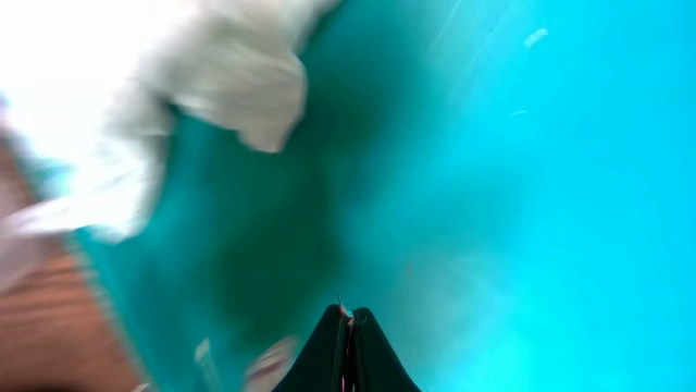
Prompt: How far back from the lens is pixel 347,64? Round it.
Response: That's 11 cm.

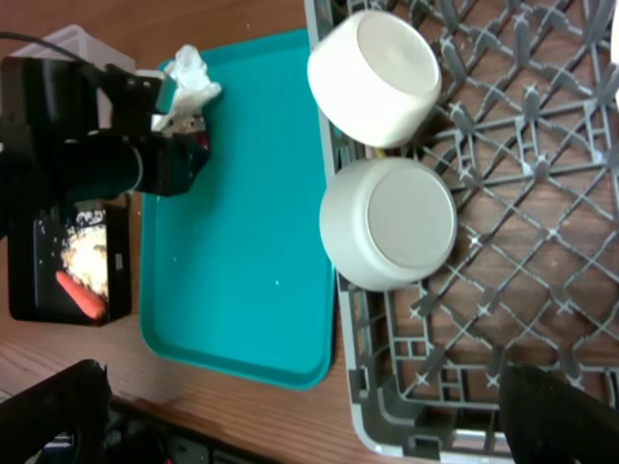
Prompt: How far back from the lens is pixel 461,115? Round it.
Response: That's 34 cm.

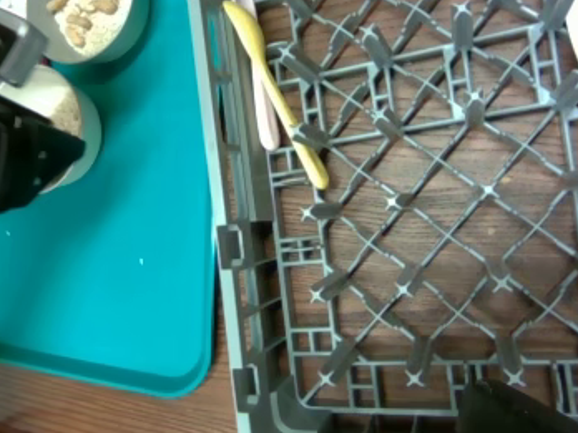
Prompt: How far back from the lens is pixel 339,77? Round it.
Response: That's 42 cm.

